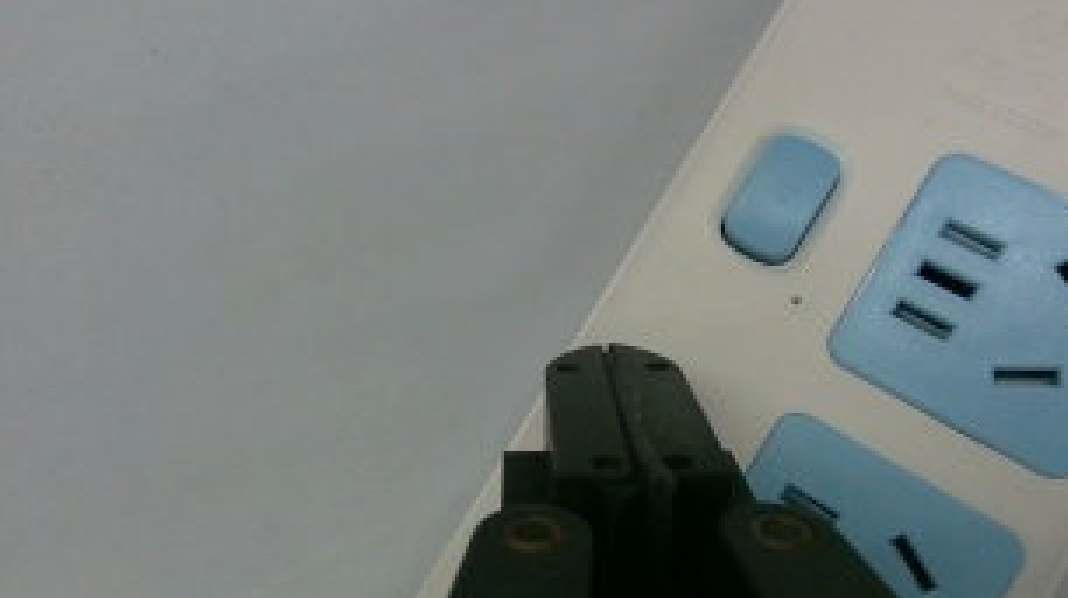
### Is the list [the cream power strip, the blue switch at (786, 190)] already sorted by image x from largest to smallest, with x growing rightward?
yes

### To shift the view from the blue switch toward the cream power strip, should the camera pan left or right?
right

